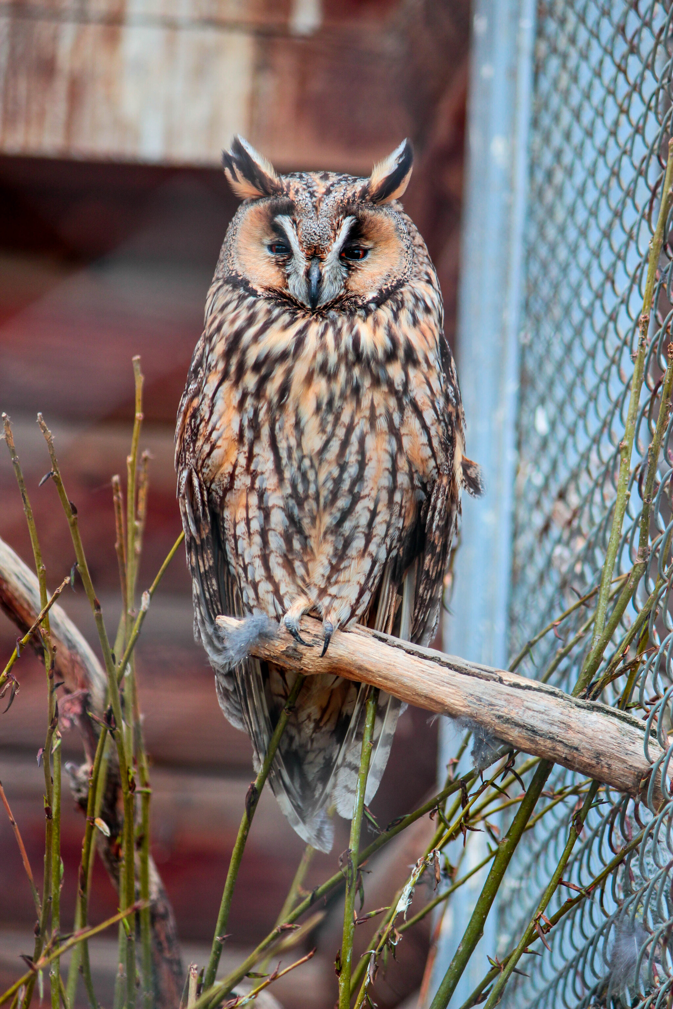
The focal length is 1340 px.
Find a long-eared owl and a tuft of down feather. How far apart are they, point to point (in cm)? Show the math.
Long-eared owl: pixel (317, 456), depth ≈ 66.0 cm
Tuft of down feather: pixel (244, 639), depth ≈ 62.7 cm
Difference in the image plane ≈ 9.3 cm
Depth difference = 66.0 - 62.7 = 3.3 cm
Total distance = √(difference in the image plane² + depth difference²) = √(9.3² + 3.3²) = 9.9 cm
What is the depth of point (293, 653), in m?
0.630
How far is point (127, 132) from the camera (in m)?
0.943
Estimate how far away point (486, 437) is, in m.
0.876
